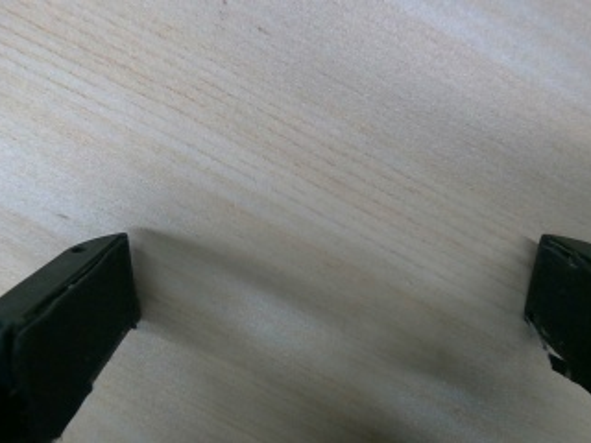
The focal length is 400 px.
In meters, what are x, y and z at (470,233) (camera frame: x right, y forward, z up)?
(0.041, 0.095, -0.003)

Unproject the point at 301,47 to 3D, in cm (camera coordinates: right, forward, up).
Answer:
(0.1, 9.0, 3.9)

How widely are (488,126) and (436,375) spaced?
2.42 inches

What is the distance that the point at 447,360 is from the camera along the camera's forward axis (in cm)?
9.9

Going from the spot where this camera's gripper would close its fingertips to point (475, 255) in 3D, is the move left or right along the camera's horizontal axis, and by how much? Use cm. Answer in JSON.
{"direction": "right", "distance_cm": 3.5}

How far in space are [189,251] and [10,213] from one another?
1.72 inches

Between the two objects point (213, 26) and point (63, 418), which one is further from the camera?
point (213, 26)

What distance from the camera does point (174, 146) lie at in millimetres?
93

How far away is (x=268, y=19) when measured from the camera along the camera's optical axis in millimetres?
89

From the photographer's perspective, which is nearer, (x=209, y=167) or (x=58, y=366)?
(x=58, y=366)

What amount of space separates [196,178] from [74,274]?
36mm

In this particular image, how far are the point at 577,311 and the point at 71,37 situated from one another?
0.388 feet

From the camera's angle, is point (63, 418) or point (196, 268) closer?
point (63, 418)

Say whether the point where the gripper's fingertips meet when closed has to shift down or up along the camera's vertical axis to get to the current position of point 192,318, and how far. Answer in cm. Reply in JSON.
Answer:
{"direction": "down", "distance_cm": 1.7}

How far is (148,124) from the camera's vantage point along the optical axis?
92mm

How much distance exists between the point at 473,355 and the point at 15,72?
0.13 meters

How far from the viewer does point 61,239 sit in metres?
0.10

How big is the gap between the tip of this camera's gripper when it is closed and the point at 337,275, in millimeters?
17

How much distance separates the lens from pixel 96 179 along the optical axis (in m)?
0.09

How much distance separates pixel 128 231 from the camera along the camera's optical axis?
95 millimetres

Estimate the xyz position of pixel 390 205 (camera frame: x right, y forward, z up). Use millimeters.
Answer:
(22, 94, 4)

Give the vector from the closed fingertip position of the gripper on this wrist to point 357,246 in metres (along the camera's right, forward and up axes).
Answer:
(0.007, -0.017, 0.001)

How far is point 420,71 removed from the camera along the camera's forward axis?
0.297 ft

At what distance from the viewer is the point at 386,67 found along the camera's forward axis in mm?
90
